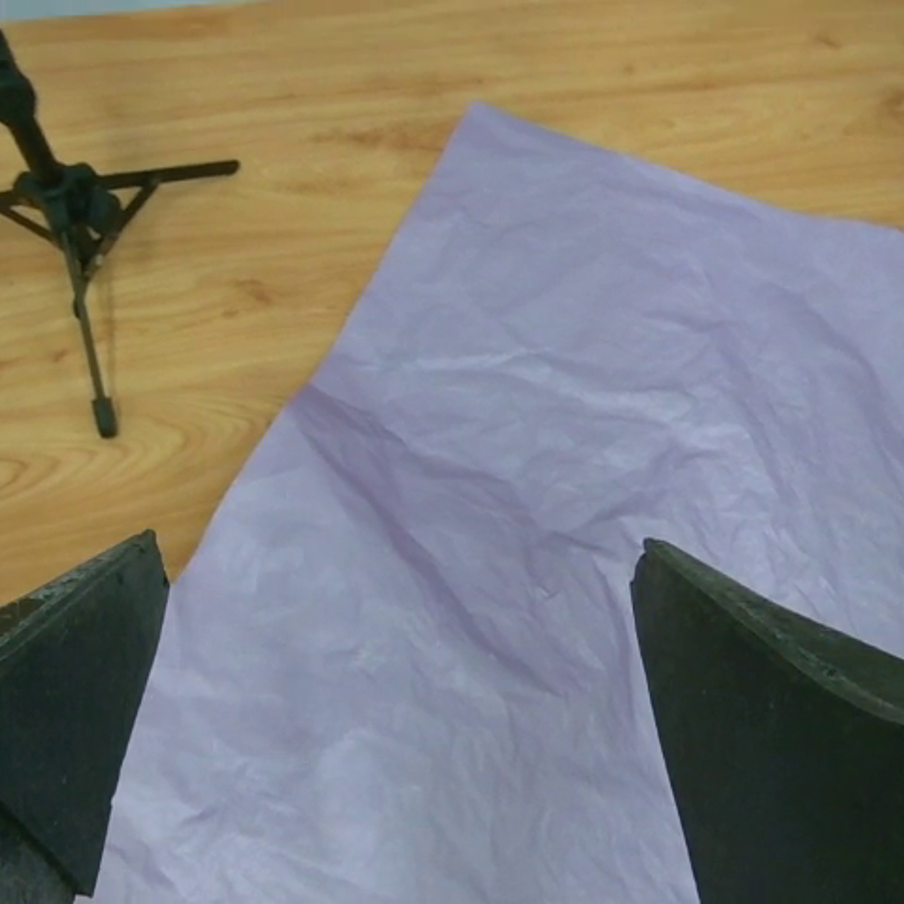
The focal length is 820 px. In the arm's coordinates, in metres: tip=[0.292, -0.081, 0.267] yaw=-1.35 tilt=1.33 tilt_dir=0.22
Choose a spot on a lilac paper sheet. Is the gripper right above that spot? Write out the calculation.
Lilac paper sheet: at (643, 358)
Going straight down, the gripper lands at: (391, 712)
Error right in the image ≈ 0.138 m
Error up in the image ≈ 0.201 m
Image right, in the arm's axes = (cos(yaw), sin(yaw)) = (cos(-1.35), sin(-1.35)) = (0.219, -0.976)
Image up, in the arm's axes = (-sin(yaw), cos(yaw)) = (0.976, 0.219)
Move = error right * image right + error up * image up = 0.138 * (0.219, -0.976) + 0.201 * (0.976, 0.219) = (0.226, -0.091) m
New position = tip + move = (0.292, -0.081) + (0.226, -0.091) = (0.518, -0.172) m
Length of the move = sqrt(0.226^2 + (-0.091)^2) = 0.244 m
Lined up (within 0.02 m)? 0.244 >= 0.02, so no
